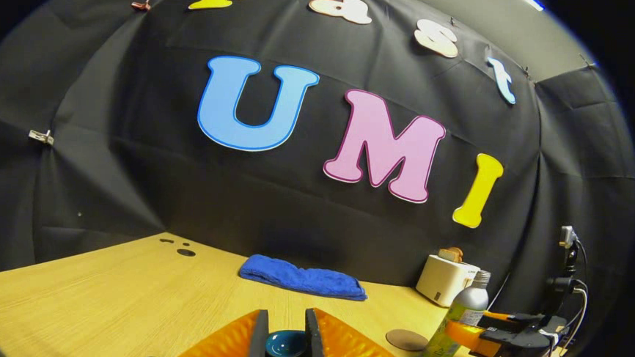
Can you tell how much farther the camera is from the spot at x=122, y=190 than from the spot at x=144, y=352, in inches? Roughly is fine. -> 18
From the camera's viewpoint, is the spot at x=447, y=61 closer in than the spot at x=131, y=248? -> No
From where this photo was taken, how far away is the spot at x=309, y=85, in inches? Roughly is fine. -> 28
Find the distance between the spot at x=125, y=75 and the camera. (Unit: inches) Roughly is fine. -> 21
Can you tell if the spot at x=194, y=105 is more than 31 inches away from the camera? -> No
